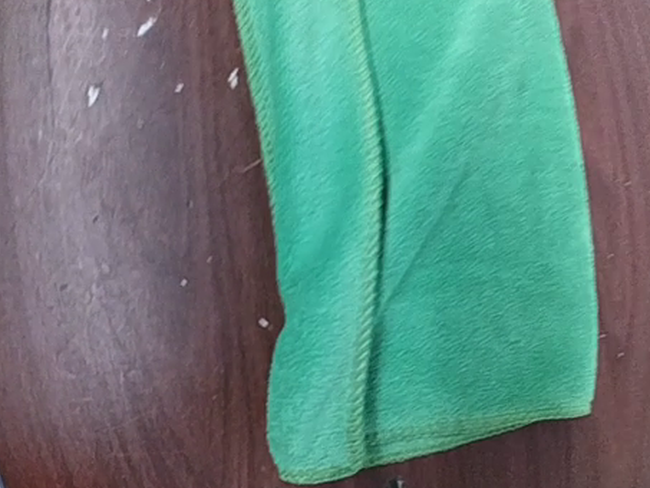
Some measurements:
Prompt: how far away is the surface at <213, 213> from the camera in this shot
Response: 16.7 centimetres

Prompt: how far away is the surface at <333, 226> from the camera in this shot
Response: 16.4 centimetres

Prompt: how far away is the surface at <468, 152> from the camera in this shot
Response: 18.0 centimetres

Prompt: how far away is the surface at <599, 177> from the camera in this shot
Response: 19.4 centimetres

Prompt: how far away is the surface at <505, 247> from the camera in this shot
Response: 18.2 centimetres

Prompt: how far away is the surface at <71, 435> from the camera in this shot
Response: 15.6 centimetres

